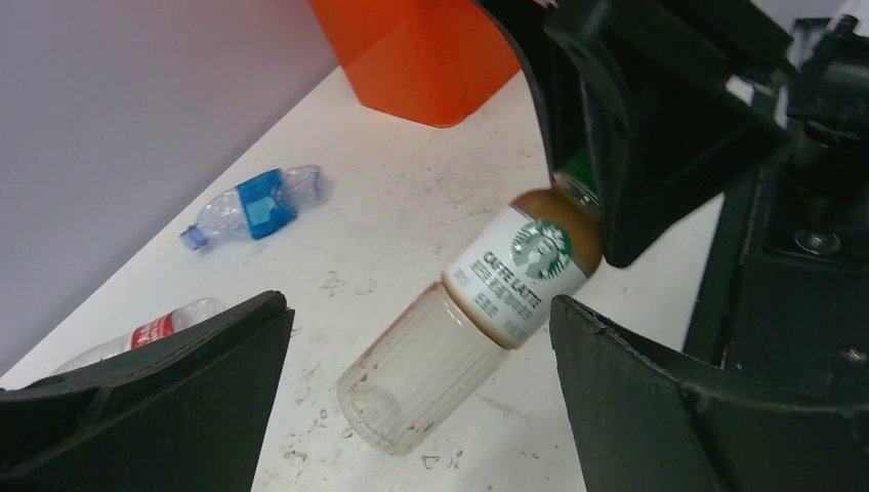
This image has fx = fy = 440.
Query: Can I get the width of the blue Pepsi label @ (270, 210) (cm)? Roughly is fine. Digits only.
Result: 6
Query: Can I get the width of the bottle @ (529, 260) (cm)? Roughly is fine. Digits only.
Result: 5
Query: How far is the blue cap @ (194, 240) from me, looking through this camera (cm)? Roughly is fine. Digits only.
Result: 59
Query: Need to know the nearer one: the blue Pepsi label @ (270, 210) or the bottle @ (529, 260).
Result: bottle
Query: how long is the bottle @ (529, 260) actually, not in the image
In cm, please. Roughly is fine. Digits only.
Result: 15
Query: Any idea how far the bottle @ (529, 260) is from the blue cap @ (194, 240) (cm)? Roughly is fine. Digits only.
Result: 54
